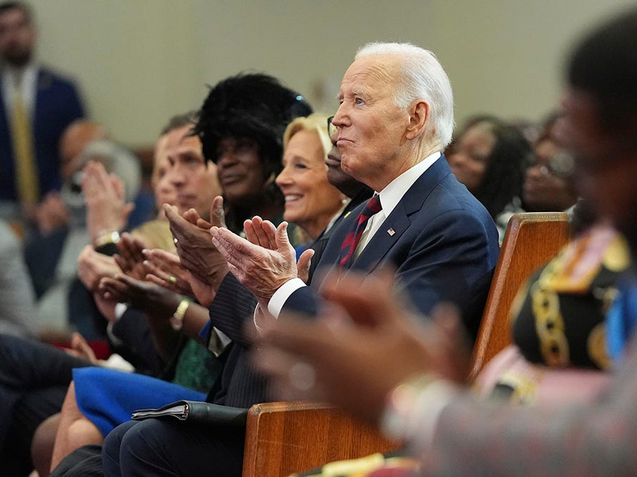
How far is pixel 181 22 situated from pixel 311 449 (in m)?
8.76

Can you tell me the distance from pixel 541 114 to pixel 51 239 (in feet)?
9.04

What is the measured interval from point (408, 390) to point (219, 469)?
2.33 meters

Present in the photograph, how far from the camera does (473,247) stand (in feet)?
14.3

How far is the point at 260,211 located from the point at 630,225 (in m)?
3.99

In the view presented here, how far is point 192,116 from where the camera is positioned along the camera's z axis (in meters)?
7.15

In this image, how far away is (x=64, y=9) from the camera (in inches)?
513

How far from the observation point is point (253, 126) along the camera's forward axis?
5.97 metres

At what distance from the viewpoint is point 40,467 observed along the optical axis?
5886 mm

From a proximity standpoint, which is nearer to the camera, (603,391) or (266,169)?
(603,391)

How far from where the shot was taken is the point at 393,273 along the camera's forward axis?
4385mm

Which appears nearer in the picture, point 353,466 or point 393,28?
point 353,466

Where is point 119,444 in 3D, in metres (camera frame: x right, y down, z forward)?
(-0.41, 0.43, 4.65)

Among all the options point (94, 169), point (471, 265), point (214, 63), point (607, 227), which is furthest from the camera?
point (214, 63)

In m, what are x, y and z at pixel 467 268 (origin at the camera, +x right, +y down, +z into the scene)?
(0.29, 0.06, 4.33)

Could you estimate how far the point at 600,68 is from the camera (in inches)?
79.6

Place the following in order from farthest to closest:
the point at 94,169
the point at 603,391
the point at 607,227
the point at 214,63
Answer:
the point at 214,63, the point at 94,169, the point at 607,227, the point at 603,391

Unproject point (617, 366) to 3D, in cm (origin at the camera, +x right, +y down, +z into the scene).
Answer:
(29, 13, 219)

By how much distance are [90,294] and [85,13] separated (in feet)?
20.9

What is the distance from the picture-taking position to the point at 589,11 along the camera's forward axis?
36.6 feet

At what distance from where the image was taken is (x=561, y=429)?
1938mm

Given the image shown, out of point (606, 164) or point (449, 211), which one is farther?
point (449, 211)

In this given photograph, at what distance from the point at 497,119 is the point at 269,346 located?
5.88 m
